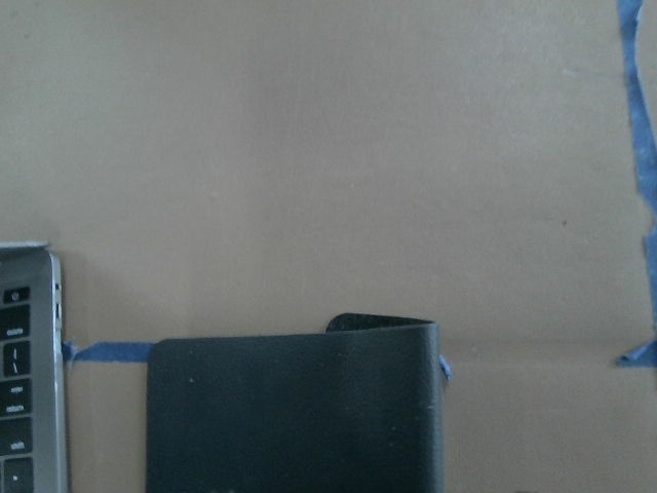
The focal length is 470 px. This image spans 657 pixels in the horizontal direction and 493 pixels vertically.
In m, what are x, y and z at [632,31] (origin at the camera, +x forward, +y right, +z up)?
(0.204, 0.131, 0.092)

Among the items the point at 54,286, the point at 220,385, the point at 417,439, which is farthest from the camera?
the point at 54,286

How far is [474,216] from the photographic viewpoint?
207 mm

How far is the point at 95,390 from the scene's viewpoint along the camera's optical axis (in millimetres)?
238

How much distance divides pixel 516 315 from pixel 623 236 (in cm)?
5.3

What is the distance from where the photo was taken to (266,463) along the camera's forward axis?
0.671 feet

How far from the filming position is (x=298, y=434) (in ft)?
0.663

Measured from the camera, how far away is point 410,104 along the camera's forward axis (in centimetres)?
22.3

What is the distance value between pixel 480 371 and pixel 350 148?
0.116m

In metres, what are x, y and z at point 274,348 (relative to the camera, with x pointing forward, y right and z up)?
(0.215, -0.025, -0.047)

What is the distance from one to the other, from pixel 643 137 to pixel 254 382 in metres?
0.196

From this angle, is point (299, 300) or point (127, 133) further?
point (127, 133)

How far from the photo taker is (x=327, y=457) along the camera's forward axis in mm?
196

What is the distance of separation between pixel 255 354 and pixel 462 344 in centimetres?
9.2

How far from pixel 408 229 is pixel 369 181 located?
0.029 metres

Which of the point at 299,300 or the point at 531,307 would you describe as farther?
the point at 299,300

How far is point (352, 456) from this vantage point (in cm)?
19.2

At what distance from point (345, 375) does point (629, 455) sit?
11.2cm

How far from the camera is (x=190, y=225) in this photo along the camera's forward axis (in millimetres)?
241

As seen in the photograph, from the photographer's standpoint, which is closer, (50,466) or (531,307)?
(531,307)

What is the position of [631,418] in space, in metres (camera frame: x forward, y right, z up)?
(0.181, 0.116, -0.066)

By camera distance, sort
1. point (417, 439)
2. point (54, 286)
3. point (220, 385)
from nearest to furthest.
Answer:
1. point (417, 439)
2. point (220, 385)
3. point (54, 286)

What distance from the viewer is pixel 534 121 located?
0.681 feet
